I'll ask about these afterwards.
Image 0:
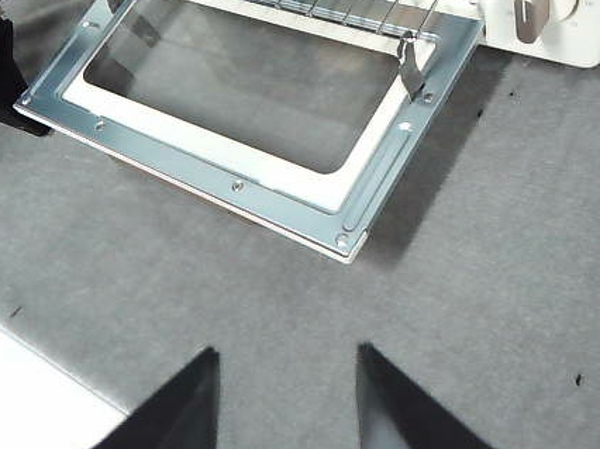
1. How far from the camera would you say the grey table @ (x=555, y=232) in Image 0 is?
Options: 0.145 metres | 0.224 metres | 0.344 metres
0.344 metres
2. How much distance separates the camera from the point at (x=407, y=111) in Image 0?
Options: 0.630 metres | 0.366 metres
0.366 metres
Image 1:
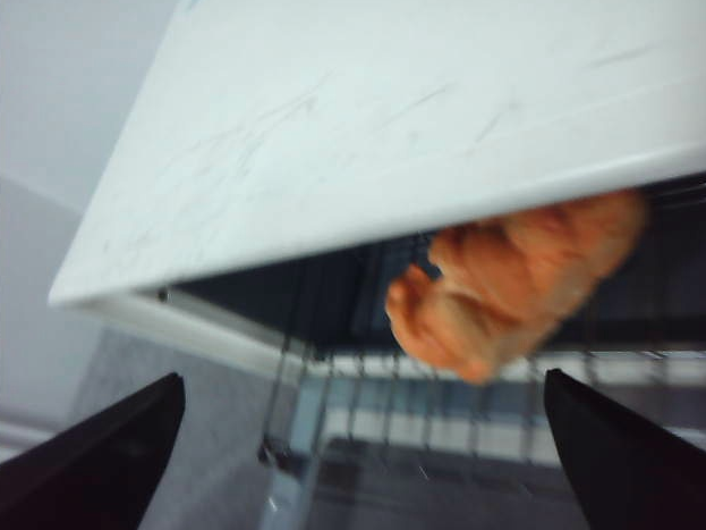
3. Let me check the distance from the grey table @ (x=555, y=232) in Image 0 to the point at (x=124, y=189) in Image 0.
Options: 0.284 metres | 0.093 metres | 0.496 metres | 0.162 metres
0.284 metres
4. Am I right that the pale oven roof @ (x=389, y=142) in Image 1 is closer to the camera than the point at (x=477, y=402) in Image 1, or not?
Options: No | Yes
Yes
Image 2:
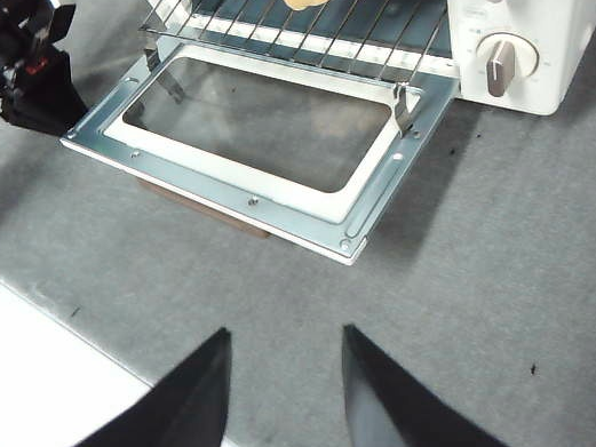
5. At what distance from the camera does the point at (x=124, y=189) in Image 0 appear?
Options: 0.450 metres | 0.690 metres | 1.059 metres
0.450 metres
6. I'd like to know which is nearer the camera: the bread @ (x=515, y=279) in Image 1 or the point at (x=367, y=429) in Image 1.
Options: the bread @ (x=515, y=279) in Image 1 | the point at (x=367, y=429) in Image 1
the bread @ (x=515, y=279) in Image 1
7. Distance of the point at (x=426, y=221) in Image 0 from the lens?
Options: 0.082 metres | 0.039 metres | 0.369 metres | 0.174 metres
0.369 metres
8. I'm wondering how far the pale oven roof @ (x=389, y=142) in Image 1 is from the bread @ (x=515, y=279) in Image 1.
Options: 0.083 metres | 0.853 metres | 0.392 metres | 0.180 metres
0.083 metres
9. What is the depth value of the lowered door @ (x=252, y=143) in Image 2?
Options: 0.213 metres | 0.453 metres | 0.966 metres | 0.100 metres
0.453 metres
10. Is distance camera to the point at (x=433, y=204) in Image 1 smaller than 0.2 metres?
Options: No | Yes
Yes
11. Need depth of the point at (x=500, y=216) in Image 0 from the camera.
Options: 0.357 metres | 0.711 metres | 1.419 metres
0.357 metres
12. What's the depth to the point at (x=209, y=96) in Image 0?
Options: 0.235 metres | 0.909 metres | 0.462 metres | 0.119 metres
0.462 metres
